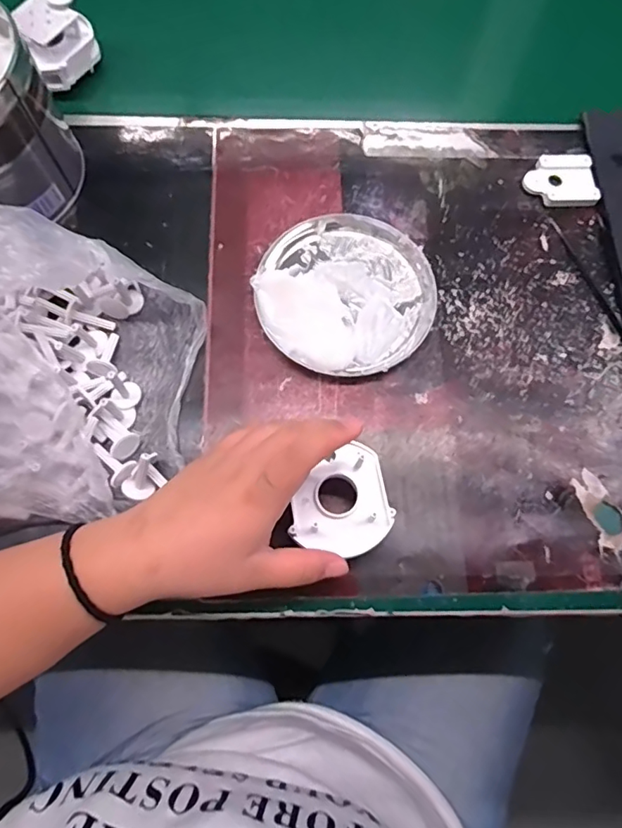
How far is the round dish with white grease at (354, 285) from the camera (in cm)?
36.7
